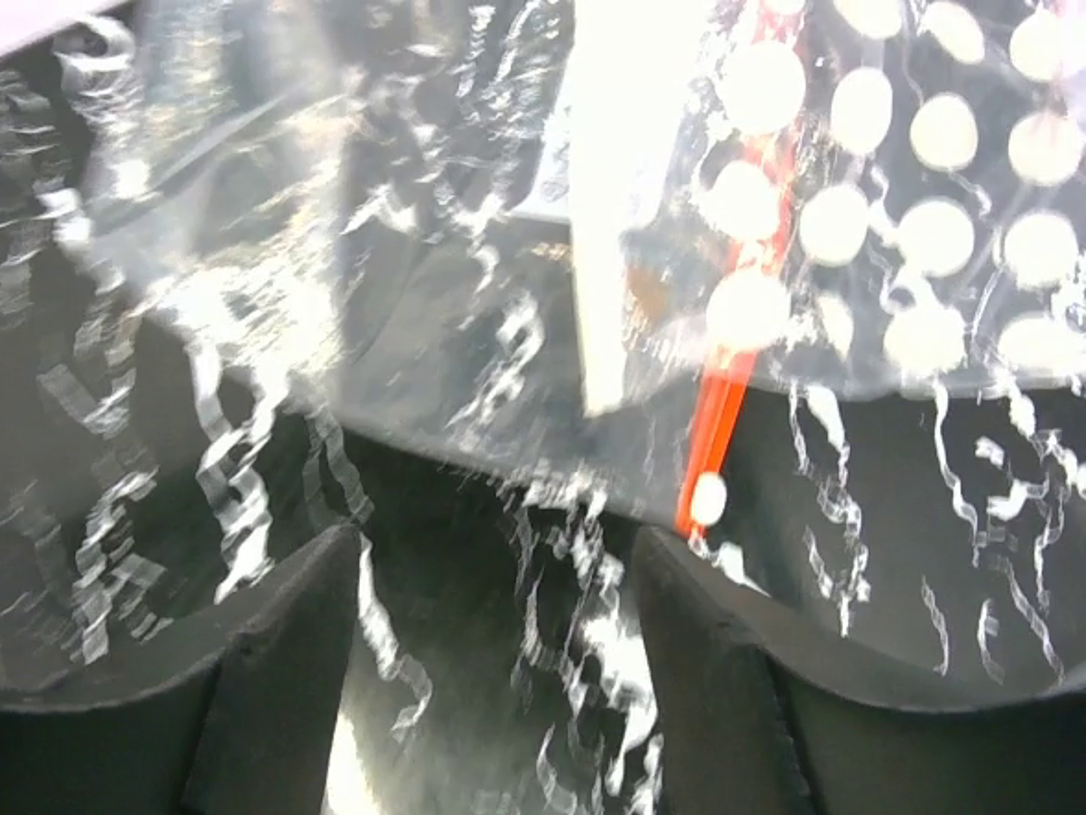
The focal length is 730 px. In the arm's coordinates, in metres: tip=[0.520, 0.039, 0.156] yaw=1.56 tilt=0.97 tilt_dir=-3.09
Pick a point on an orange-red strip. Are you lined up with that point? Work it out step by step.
Orange-red strip: at (736, 397)
Where the gripper would land, going straight down: (528, 534)
Gap right in the image ≈ 0.081 m
Gap up in the image ≈ 0.053 m
Image right, in the arm's axes = (cos(yaw), sin(yaw)) = (cos(1.56), sin(1.56)) = (0.011, 1.000)
Image up, in the arm's axes = (-sin(yaw), cos(yaw)) = (-1.000, 0.011)
Move = gap right * image right + gap up * image up = 0.081 * (0.011, 1.000) + 0.053 * (-1.000, 0.011) = (-0.052, 0.082) m
Goal = tip + move = (0.520, 0.039) + (-0.052, 0.082) = (0.468, 0.121) m
Length of the move = sqrt((-0.052)^2 + 0.082^2) = 0.097 m
Lined up (within 0.02 m)? 0.097 >= 0.02, so no
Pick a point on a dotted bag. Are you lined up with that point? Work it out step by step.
Dotted bag: at (902, 203)
Where the gripper would land, going straight down: (528, 534)
Gap right in the image ≈ 0.151 m
Gap up in the image ≈ 0.131 m
Image right, in the arm's axes = (cos(yaw), sin(yaw)) = (cos(1.56), sin(1.56)) = (0.011, 1.000)
Image up, in the arm's axes = (-sin(yaw), cos(yaw)) = (-1.000, 0.011)
Move = gap right * image right + gap up * image up = 0.151 * (0.011, 1.000) + 0.131 * (-1.000, 0.011) = (-0.129, 0.152) m
Goal = tip + move = (0.520, 0.039) + (-0.129, 0.152) = (0.391, 0.191) m
Length of the move = sqrt((-0.129)^2 + 0.152^2) = 0.199 m
Lined up (within 0.02 m)? 0.199 >= 0.02, so no
